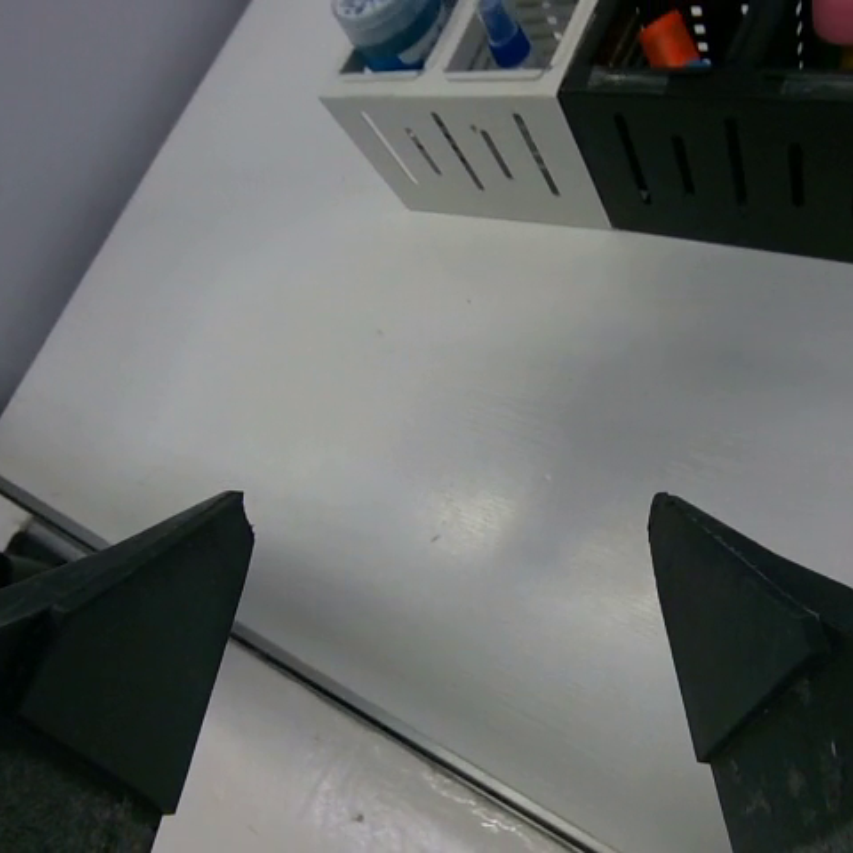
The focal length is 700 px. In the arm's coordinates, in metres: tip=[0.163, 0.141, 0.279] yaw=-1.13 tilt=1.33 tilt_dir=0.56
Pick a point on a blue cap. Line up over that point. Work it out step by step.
Blue cap: at (507, 39)
Where the gripper would land: (685, 652)
Offset right in the image: about -0.039 m
Offset up in the image: about 0.336 m
Image right, in the arm's axes = (cos(yaw), sin(yaw)) = (cos(-1.13), sin(-1.13)) = (0.427, -0.904)
Image up, in the arm's axes = (-sin(yaw), cos(yaw)) = (0.904, 0.427)
Move = offset right * image right + offset up * image up = -0.039 * (0.427, -0.904) + 0.336 * (0.904, 0.427) = (0.287, 0.179) m
New position = tip + move = (0.163, 0.141) + (0.287, 0.179) = (0.450, 0.320) m
Length of the move = sqrt(0.287^2 + 0.179^2) = 0.338 m
Lined up to begin with (within 0.02 m)? 0.338 >= 0.02, so no
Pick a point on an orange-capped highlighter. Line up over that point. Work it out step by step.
Orange-capped highlighter: at (665, 39)
Where the gripper would land: (685, 652)
Offset right in the image: about 0.046 m (measured parallel to the ground, though from here the point appears left of the landing spot)
Offset up in the image: about 0.329 m
Image right, in the arm's axes = (cos(yaw), sin(yaw)) = (cos(-1.13), sin(-1.13)) = (0.427, -0.904)
Image up, in the arm's axes = (-sin(yaw), cos(yaw)) = (0.904, 0.427)
Move = offset right * image right + offset up * image up = 0.046 * (0.427, -0.904) + 0.329 * (0.904, 0.427) = (0.317, 0.099) m
New position = tip + move = (0.163, 0.141) + (0.317, 0.099) = (0.480, 0.240) m
Length of the move = sqrt(0.317^2 + 0.099^2) = 0.332 m
Lined up to begin with (within 0.02 m)? 0.332 >= 0.02, so no
